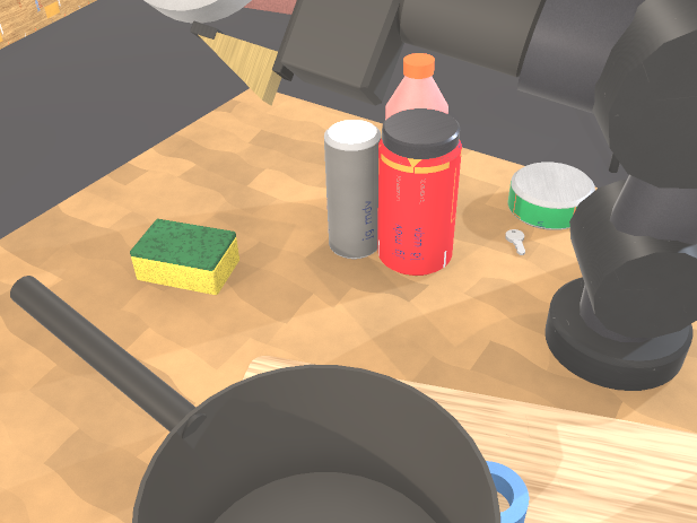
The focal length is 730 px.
Q: Please compare the jar at (x=418, y=190) and the key at (x=516, y=240) and say which is nearer to the camera. Format: JSON
A: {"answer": "jar"}
Q: What distance separates the can at (x=353, y=188) from the camera? Measure in centimetres. Format: JSON
A: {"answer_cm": 68.3}
Q: Depth of the spot at pixel (x=562, y=327) from the viewer? Measure in centimetres. Format: JSON
A: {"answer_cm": 61.4}
Q: What depth would a depth sensor at the camera report for the spot at pixel (x=473, y=282)? Measure in centimetres. Format: JSON
A: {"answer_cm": 71.1}
Q: From where this photo was taken, how far away is the sponge at (x=185, y=255)? Measure in centimetres. Format: JSON
A: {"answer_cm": 69.2}
Q: Which object, the spot at pixel (x=54, y=430) or the spot at pixel (x=582, y=122), has more distance to the camera? Format: JSON
A: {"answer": "spot at pixel (x=582, y=122)"}
Q: Tell me the distance from the viewpoint to the spot at pixel (x=328, y=502). Measure in centimetres. Format: JSON
A: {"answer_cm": 52.2}
Q: what depth is the spot at pixel (x=296, y=416) at
Measure in centimetres. Format: JSON
A: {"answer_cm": 50.0}
